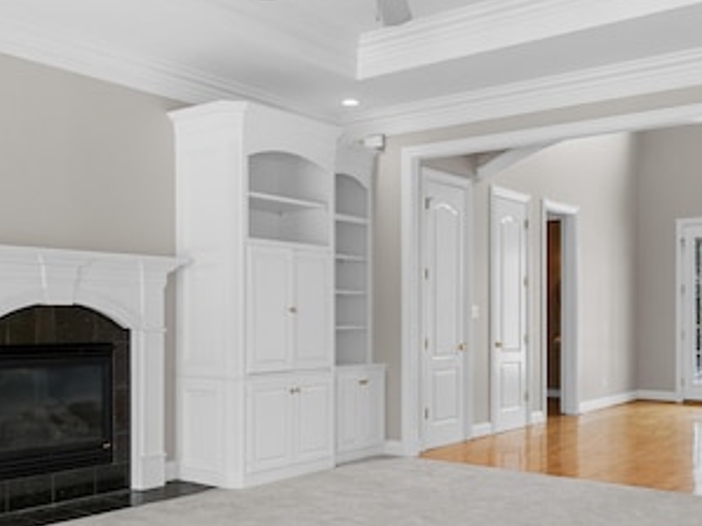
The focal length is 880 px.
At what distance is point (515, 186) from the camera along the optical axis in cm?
877

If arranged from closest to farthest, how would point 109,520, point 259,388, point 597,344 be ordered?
point 109,520, point 259,388, point 597,344

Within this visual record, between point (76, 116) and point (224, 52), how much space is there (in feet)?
3.22

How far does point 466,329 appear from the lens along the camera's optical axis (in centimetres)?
764

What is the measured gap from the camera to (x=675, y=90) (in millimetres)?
5588

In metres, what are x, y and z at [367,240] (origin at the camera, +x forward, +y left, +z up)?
(6.93, -0.13, 0.17)

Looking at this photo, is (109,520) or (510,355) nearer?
(109,520)

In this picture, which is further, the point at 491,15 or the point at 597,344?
the point at 597,344

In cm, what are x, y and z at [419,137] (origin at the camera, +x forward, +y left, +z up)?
(684, -53, 96)

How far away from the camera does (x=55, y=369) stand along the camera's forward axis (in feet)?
16.4

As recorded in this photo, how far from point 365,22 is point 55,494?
3.43m

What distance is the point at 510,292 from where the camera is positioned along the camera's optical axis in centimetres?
853

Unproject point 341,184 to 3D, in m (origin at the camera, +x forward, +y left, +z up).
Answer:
(6.98, 0.07, 0.61)

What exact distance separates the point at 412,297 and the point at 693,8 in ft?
9.97

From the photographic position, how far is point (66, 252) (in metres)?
4.91

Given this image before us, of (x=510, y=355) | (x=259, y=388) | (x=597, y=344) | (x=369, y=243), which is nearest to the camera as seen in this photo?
(x=259, y=388)

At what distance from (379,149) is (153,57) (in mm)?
2049

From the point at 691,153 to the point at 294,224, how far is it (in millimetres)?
6537

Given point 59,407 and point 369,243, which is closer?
point 59,407

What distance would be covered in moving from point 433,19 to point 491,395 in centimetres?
380

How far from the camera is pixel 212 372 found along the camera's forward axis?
561cm

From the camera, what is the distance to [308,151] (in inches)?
240

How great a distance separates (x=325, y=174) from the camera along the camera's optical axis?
251 inches
